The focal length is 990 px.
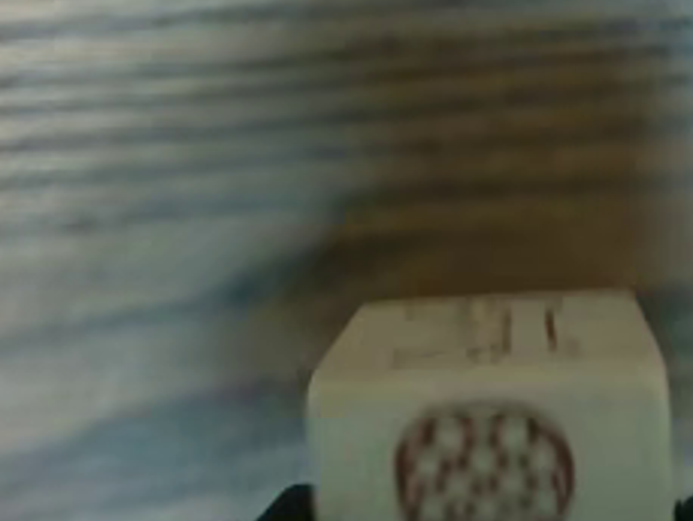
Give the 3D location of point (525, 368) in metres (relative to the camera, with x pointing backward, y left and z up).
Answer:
(-0.080, -0.015, -0.009)

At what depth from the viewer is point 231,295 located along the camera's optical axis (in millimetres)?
115

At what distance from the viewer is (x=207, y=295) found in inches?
4.56

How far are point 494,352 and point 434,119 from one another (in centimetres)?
3.3

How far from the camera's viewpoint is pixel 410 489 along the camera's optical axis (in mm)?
81

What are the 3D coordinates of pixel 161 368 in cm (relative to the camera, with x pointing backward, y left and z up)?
(-11.9, 2.0, -1.2)

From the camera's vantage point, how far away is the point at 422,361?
0.279 feet

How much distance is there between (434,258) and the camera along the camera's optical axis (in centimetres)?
11.0

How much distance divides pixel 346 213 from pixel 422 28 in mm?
22

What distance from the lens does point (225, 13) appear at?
10.9cm

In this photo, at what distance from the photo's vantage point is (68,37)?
0.370 feet

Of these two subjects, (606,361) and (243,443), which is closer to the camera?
(606,361)

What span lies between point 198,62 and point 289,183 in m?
0.02

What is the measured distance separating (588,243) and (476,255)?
0.041 ft

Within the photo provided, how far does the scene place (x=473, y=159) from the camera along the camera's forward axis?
0.352ft

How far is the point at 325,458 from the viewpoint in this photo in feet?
0.27

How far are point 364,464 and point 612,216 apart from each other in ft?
0.14

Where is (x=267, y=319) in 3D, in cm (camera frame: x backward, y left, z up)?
(-11.5, 0.8, -0.6)
